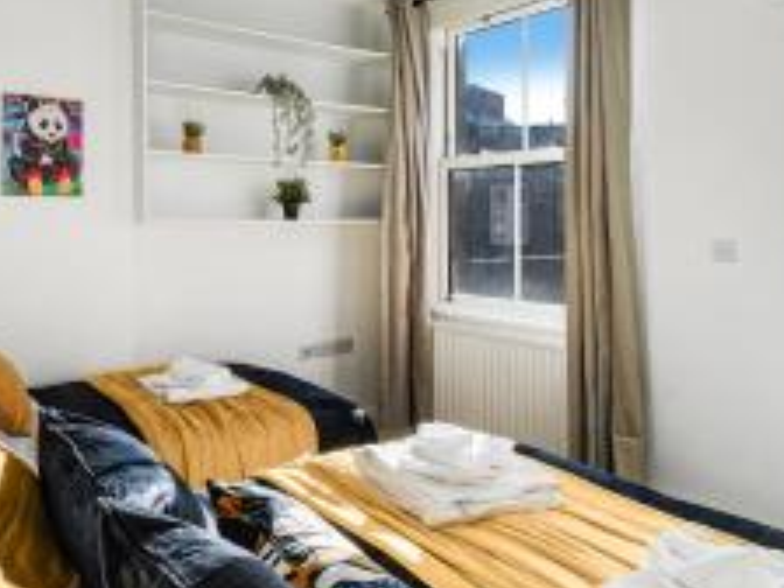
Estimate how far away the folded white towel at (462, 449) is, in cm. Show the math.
Edges: (406, 439), (512, 467)
True span ≈ 26.9 cm
Span in the image = √((512 − 406)² + (467 − 439)²) = 110 px
Focal length ≈ 800 px
Distance from the camera = focal length × true span ÷ span in the image = 800 × 26.9 ÷ 110 = 195.6 cm
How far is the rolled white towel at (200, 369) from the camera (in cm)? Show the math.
Edges: (163, 371), (232, 372)
True span ≈ 27.4 cm
Span in the image = √((232 − 163)² + (372 − 371)²) = 69 px
Distance from the camera = focal length × true span ÷ span in the image = 800 × 27.4 ÷ 69 = 317.7 cm
